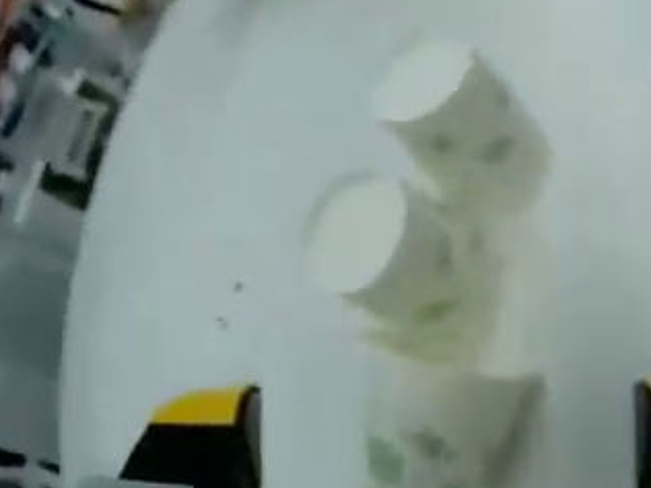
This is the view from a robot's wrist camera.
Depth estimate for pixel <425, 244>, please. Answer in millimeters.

161 mm

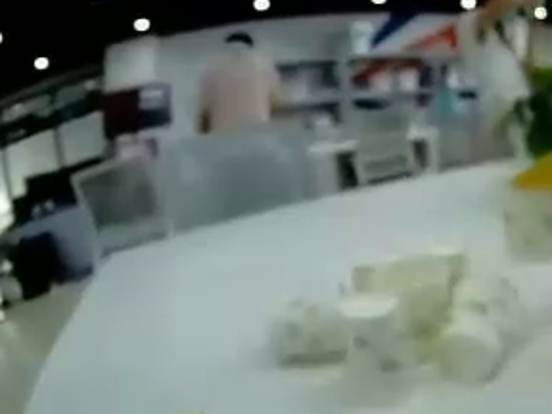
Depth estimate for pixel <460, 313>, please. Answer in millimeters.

312 mm

